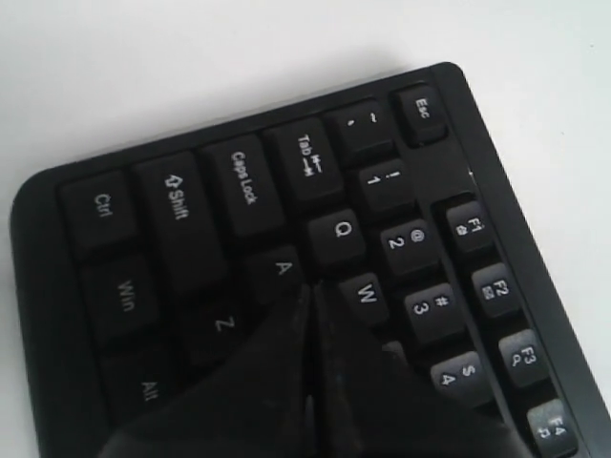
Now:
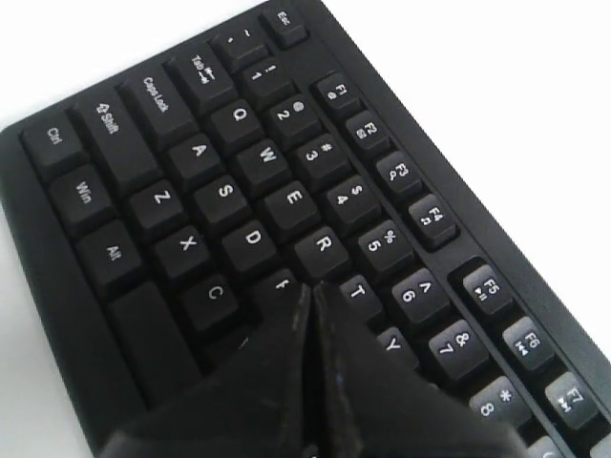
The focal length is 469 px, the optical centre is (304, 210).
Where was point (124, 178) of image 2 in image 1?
[183, 290]
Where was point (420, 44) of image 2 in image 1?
[561, 159]
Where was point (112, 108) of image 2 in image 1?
[185, 184]
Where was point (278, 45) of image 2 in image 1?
[406, 140]
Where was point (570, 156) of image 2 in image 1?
out of view
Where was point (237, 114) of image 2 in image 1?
[341, 229]
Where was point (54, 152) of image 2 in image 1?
[99, 230]
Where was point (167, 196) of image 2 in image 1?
[234, 326]
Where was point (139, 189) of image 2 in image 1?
[199, 305]
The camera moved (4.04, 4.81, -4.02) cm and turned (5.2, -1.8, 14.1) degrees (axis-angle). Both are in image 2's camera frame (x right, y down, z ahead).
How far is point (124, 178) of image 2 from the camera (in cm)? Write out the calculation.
Same point in image 1: (183, 290)
Lens distortion: small
Without the rotation = (183, 290) rotated by (-5.2, 1.8, -14.1) degrees = (225, 359)
Parallax in y = 359 − 178 = 181 px
Pixels from centre = 359 − 210 = 149 px
Depth = (focal length × move down − pixels from centre × move ahead) / parallax = (469 × 4.81 − 149 × (-4.02)) / 181 = (2255.89 − (-598.98)) / 181 = 2854.87 / 181 = 15.8 cm
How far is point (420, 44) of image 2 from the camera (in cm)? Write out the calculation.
Same point in image 1: (561, 159)
Lens distortion: small
Without the rotation = (561, 159) rotated by (-5.2, 1.8, -14.1) degrees = (562, 138)
Parallax in x = 562 − 420 = 142 px
Pixels from centre = 562 − 304 = 258 px
Depth = (focal length × move right − pixels from centre × move ahead) / parallax = (469 × 4.04 − 258 × (-4.02)) / 142 = (1894.76 − (-1037.16)) / 142 = 2931.92 / 142 = 20.6 cm
